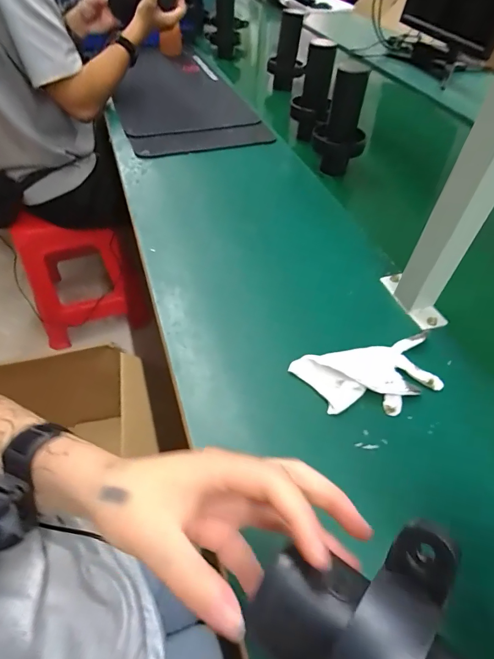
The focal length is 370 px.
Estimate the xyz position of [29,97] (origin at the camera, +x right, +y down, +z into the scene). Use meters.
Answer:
(-0.451, -0.483, 0.780)

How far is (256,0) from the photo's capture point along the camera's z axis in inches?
72.44

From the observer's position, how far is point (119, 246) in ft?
3.570

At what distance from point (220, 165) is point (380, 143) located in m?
0.649

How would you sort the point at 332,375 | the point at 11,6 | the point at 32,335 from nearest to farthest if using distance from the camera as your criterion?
1. the point at 332,375
2. the point at 11,6
3. the point at 32,335

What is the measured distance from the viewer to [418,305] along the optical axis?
18.86 inches

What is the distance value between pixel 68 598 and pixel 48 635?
2.4 cm

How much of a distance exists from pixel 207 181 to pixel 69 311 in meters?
0.739

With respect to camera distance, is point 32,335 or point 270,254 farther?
point 32,335

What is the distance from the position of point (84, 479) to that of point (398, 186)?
113.1cm

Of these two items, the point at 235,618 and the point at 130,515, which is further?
the point at 130,515

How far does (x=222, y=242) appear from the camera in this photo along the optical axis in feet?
2.523

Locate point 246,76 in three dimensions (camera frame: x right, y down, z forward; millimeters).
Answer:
(-1, -790, 1168)

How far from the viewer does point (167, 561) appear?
18.6cm

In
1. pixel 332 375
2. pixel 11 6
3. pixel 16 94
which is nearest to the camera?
pixel 332 375

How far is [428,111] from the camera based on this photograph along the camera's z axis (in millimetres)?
1069

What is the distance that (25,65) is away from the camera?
703 mm

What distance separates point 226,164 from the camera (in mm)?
766

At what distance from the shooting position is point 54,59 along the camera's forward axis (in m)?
0.718

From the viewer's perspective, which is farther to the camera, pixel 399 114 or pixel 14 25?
pixel 399 114

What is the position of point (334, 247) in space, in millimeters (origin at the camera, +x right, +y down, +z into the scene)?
(165, -154, 708)

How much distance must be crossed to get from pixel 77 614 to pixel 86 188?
0.960m

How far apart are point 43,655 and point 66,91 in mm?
958
